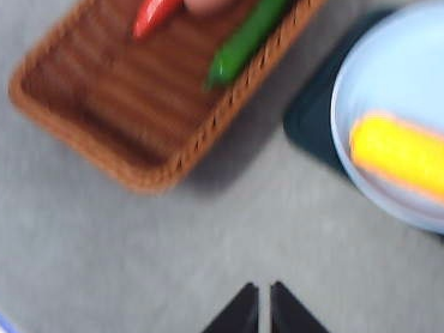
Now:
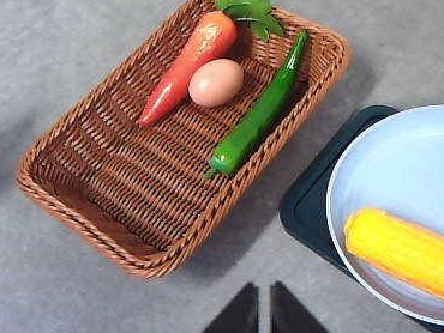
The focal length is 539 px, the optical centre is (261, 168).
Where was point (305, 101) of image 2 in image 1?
[307, 4]
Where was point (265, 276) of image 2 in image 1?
[269, 190]
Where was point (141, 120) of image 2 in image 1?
[133, 31]
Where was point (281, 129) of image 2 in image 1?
[281, 37]
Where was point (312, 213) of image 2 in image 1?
[316, 124]
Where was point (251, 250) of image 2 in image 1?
[254, 164]
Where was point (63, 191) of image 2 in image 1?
[57, 109]
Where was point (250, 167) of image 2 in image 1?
[250, 78]
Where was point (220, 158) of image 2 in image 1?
[217, 70]
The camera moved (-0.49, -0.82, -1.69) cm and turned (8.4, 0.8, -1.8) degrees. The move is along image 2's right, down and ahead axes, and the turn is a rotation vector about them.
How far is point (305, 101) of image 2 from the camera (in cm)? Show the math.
Match in image 1: (307, 4)
Lens distortion: small
Corrected for the turn = (307, 4) rotated by (-8.4, -0.8, 1.8) degrees = (302, 89)
Disparity in y = 89 − 101 = -12 px
Pixels from centre = 89 − 168 = -79 px
Depth = (focal length × move down − pixels from centre × move ahead) / disparity = (539 × (-0.82) − (-79) × (-1.69)) / (-12) = (-441.98 − 133.51) / (-12) = -575.49 / (-12) = 48.0 cm
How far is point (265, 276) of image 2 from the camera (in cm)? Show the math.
Match in image 1: (269, 190)
Lens distortion: small
Corrected for the turn = (269, 190) rotated by (-8.4, -0.8, 1.8) degrees = (260, 270)
Disparity in y = 270 − 276 = -6 px, too small to triangulate
Depth by eye ≈ 46.2 cm
